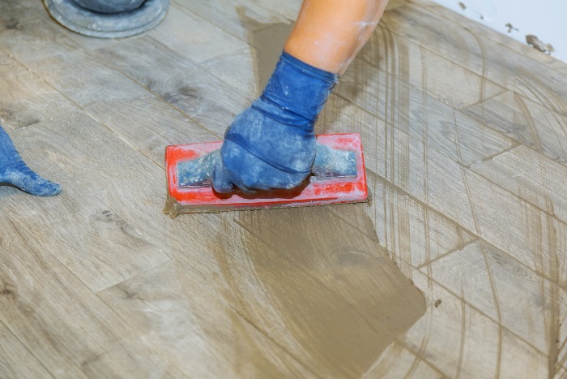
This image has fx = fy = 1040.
Query: real length of the red grout float?
Result: 9.5 inches
Query: Measure the straight-line distance from the blue rubber glove @ <274, 131> to the red grout float @ <314, 191>.
Result: 5.4 inches
Query: I'm about to grab the red grout float. How wide is it?
Result: 3.8 inches
